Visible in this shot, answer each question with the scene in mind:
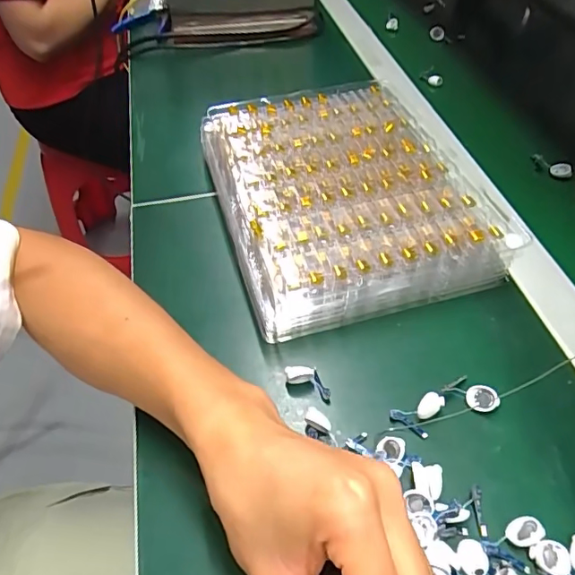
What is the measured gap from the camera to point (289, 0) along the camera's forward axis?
0.749 m

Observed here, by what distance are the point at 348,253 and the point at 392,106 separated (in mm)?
216

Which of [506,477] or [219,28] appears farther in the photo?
[219,28]

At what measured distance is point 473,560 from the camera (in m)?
0.264

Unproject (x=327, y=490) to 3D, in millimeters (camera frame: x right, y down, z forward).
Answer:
(16, 80, 199)

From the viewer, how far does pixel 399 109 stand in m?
0.509

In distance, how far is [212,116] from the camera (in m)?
0.504

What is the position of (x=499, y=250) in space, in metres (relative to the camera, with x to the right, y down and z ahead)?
(0.158, -0.028, 0.377)

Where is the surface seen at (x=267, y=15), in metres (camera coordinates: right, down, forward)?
(-0.028, -0.384, 0.715)

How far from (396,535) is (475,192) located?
0.948ft

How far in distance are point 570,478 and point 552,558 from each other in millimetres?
59

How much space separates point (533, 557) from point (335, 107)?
1.331ft

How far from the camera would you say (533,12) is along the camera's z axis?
861 millimetres

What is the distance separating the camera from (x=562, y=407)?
330 millimetres

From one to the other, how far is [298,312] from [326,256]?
46mm

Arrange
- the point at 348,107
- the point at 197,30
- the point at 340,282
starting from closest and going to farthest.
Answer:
1. the point at 340,282
2. the point at 348,107
3. the point at 197,30

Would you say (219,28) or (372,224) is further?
(219,28)

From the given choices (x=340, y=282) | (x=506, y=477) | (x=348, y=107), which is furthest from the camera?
(x=348, y=107)

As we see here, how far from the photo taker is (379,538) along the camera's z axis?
190mm

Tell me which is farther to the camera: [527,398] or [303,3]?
[303,3]

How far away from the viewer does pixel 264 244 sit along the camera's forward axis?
377 mm

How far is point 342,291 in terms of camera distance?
353 millimetres

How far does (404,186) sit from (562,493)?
0.248 m
